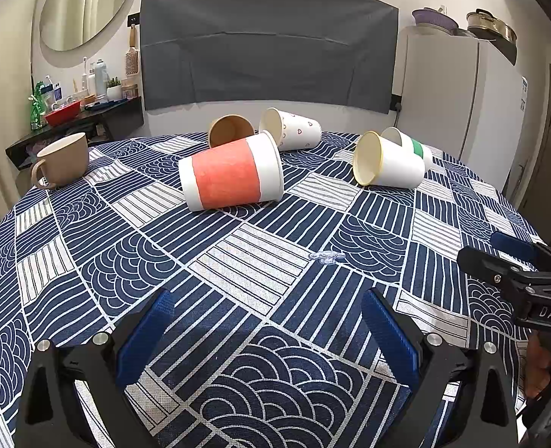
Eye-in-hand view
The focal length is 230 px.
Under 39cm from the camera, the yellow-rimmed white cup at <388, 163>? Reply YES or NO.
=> YES.
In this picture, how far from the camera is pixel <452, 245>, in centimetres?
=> 21.2cm.
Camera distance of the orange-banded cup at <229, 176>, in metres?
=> 0.200m.
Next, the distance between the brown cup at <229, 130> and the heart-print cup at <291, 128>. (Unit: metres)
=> 0.095m.
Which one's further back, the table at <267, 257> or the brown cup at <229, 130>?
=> The brown cup.
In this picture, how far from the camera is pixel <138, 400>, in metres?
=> 0.084m.
